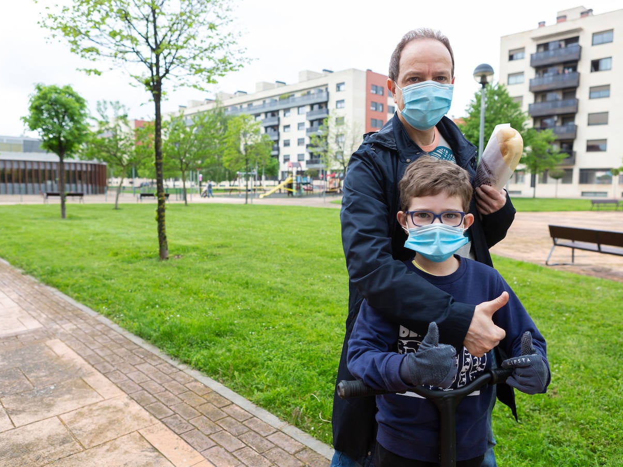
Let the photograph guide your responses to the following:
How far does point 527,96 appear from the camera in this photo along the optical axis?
53477mm

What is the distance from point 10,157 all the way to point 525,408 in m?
51.7

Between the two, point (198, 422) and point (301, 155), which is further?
point (301, 155)

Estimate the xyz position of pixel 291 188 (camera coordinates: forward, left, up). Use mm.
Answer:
(52253, 2217, 5072)

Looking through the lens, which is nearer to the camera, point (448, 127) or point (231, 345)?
point (448, 127)

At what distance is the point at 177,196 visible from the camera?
43.8 meters

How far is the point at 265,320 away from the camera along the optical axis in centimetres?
543

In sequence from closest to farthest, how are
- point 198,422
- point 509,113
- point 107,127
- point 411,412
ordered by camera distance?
1. point 411,412
2. point 198,422
3. point 107,127
4. point 509,113

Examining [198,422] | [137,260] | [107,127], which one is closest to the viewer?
[198,422]

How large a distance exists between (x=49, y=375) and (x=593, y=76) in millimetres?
56807

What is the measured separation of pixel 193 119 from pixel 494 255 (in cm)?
2420

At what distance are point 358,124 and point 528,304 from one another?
56393 mm

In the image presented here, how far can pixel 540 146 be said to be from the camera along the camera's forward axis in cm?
4110

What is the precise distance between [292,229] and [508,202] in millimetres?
13138

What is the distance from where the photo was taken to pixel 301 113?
7234cm

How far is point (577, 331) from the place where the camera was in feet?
17.1

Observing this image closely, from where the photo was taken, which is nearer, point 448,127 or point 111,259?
point 448,127

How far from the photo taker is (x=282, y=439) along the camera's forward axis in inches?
126

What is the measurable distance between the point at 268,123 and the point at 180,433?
77215mm

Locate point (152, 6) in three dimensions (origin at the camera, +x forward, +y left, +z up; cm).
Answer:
(865, 293, 421)

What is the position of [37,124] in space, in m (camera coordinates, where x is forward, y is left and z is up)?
(17.88, 10.45, 4.16)

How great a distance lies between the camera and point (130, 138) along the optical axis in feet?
86.6

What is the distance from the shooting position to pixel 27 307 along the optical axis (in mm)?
6397
